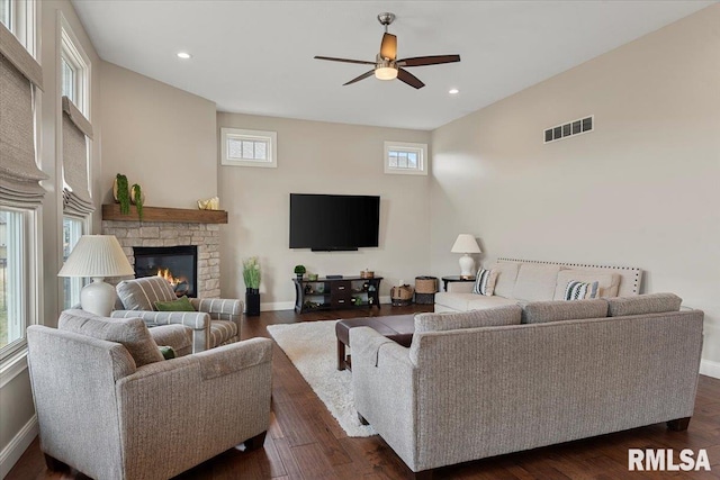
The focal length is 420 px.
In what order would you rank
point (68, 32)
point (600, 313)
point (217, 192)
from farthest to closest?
point (217, 192)
point (68, 32)
point (600, 313)

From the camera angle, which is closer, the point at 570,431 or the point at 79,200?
the point at 570,431

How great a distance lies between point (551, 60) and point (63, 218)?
5062mm

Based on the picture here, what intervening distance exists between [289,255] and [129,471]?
17.2 ft

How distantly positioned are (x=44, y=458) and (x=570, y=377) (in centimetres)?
295

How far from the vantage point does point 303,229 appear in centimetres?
707

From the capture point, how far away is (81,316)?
2174mm

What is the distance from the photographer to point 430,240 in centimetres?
791

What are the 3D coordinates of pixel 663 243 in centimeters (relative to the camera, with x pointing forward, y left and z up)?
(402, -289, -3)

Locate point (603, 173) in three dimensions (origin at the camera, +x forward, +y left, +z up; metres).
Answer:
(4.61, -2.66, 0.72)

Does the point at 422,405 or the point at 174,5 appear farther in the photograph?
the point at 174,5

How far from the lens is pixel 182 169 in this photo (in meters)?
5.81

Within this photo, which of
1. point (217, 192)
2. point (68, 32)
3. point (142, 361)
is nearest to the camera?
point (142, 361)

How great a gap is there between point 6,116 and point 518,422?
10.3 feet

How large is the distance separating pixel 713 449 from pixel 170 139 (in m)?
6.17

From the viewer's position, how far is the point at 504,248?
6.05m

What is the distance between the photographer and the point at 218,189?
6617 mm

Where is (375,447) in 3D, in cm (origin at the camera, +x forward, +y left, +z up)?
(250, -9, -123)

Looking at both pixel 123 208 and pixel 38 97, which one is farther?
pixel 123 208

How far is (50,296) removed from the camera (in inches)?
116

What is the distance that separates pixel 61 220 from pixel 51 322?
2.44 feet

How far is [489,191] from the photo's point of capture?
6324 mm

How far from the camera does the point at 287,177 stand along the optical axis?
7.05 meters
